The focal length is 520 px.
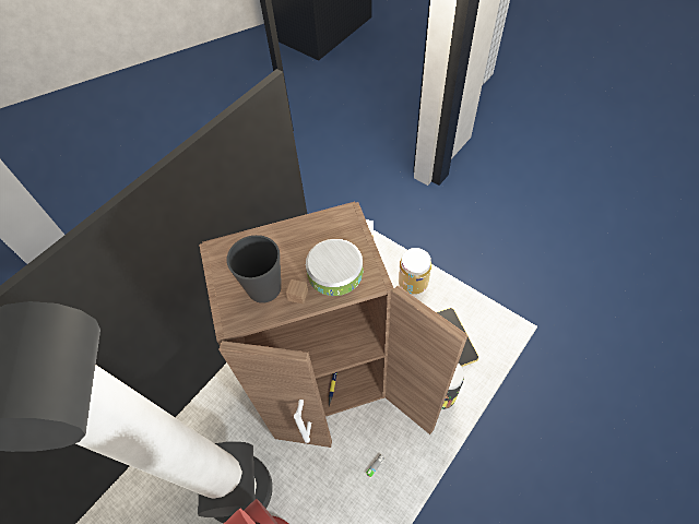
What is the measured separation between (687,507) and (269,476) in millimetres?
1571

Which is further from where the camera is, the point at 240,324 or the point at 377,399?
the point at 377,399

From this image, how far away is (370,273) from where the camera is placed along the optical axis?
794 mm

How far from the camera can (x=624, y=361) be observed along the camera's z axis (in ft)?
6.861

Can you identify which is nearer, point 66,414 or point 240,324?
point 66,414

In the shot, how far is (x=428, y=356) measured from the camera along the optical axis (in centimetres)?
84.8

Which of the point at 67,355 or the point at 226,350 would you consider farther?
the point at 226,350

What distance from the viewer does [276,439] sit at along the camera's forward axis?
1.154 metres

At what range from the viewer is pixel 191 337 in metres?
1.500

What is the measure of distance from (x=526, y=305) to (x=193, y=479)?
5.789 ft

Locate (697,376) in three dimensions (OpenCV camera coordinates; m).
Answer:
(1.373, 0.450, 2.048)

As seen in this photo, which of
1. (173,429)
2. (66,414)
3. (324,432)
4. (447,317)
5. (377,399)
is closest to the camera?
(66,414)

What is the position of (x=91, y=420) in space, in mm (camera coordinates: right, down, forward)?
(-273, 168, 549)

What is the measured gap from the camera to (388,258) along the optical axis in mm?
1406

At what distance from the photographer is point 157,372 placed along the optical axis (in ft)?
4.757

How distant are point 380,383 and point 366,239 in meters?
0.455

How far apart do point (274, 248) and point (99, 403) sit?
0.293 metres

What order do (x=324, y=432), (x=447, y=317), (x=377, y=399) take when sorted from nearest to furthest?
(x=324, y=432) → (x=377, y=399) → (x=447, y=317)

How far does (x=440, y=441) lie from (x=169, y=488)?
0.592 meters

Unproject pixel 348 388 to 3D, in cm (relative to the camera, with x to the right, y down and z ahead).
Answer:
(-0.1, 29.2, 120.3)

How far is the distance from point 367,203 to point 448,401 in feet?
5.189

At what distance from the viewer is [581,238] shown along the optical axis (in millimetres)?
2423

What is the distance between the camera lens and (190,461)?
768mm
